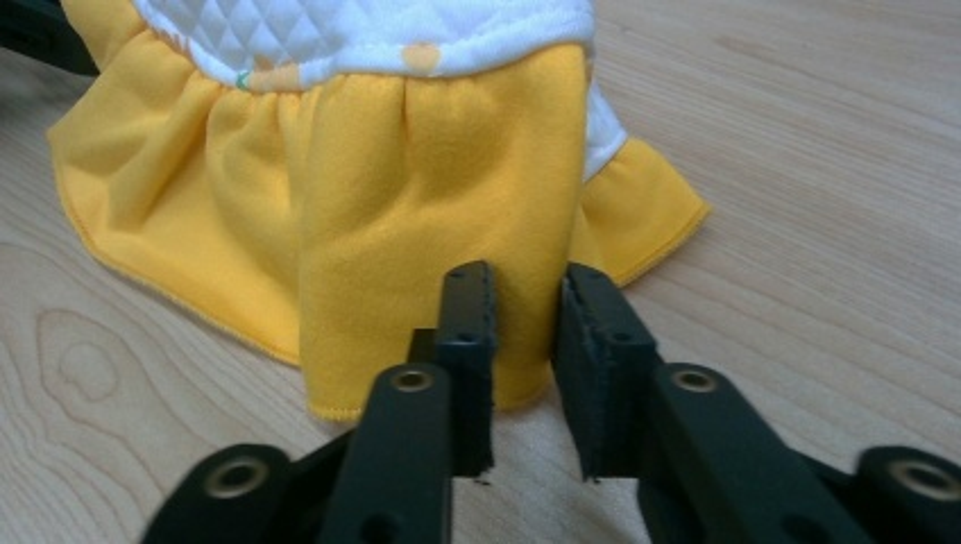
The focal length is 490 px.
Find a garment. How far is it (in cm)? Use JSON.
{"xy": [316, 148], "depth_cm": 9.0}
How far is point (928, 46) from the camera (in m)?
0.172
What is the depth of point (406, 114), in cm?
8.7
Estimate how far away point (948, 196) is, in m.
0.138
